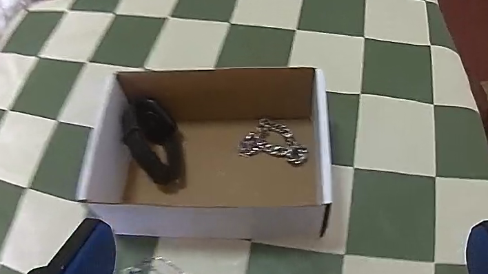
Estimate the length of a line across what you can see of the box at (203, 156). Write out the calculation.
Real size ≈ 13.8 cm
Opposite edges: (202, 70), (205, 237)
Size in pixels = √((205 - 202)² + (237 - 70)²) = 167 px
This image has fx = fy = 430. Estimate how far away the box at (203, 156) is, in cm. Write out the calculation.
Distance from the camera = focal length × real size / size in pixels = 430 × 13.8 / 167 = 35.5 cm
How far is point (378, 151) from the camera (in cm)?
38.5
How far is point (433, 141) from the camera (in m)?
0.389
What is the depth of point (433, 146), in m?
0.387
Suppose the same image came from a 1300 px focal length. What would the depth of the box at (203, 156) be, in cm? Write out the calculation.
Distance from the camera = focal length × real size / size in pixels = 1300 × 13.8 / 167 = 107.4 cm
